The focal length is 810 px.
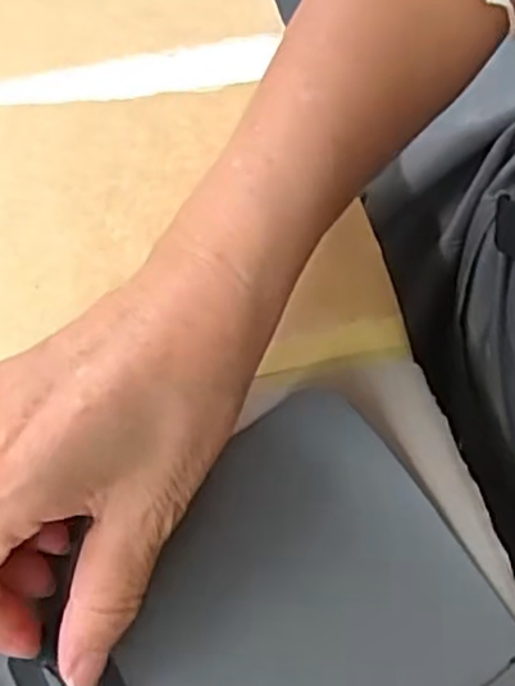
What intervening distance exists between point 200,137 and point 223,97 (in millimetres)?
27

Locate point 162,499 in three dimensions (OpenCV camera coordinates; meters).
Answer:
(-0.029, 0.046, 0.248)

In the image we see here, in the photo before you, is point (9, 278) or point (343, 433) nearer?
point (343, 433)

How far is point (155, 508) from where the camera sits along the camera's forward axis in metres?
0.247

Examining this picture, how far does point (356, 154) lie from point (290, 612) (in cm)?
15.8

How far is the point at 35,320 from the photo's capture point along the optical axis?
32.3 centimetres

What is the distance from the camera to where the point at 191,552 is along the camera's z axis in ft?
0.928

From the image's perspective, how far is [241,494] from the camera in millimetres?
285

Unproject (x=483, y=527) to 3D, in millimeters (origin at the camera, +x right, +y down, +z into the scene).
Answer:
(79, 64, 302)

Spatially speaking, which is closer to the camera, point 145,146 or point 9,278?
point 9,278

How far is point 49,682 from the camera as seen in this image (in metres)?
0.272

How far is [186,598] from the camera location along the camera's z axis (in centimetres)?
28.1

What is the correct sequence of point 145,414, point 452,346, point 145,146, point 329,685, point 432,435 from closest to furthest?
point 145,414
point 329,685
point 432,435
point 145,146
point 452,346

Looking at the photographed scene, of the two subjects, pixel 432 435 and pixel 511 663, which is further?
pixel 432 435

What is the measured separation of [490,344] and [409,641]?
0.536ft

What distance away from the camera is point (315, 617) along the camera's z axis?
283mm

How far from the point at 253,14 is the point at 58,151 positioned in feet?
0.409

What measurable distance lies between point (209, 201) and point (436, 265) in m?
0.226

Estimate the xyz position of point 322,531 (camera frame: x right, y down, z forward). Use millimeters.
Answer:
(21, 63, 286)

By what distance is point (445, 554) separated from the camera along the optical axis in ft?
0.951

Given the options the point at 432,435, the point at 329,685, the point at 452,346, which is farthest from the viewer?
the point at 452,346

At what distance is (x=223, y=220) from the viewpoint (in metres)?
0.259

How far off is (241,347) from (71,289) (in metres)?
0.111
